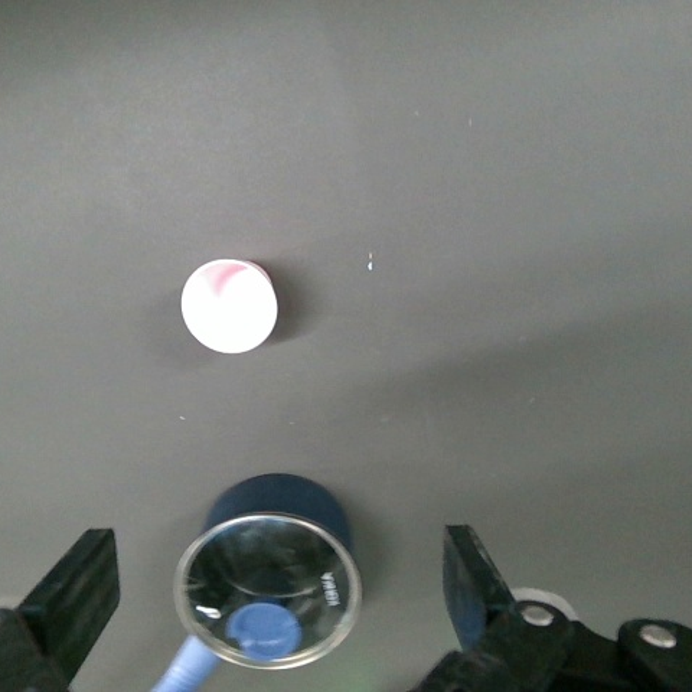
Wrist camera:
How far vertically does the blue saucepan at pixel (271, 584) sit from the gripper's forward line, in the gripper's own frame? 0.180 m down.
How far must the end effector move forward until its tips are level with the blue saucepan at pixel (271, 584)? About 0.331 m.
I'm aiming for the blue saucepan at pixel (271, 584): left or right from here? Left.
